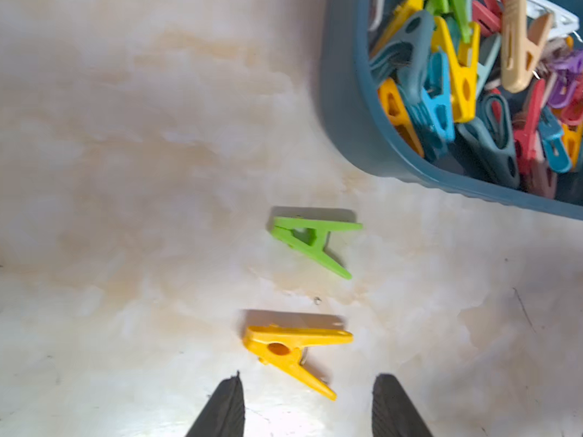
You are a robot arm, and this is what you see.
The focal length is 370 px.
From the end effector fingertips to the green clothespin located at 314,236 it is 0.094 meters.
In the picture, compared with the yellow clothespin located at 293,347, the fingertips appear lower.
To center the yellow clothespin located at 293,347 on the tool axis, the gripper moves 0.003 meters left and 0.051 meters down.
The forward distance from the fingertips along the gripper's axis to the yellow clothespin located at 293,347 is 0.063 meters.
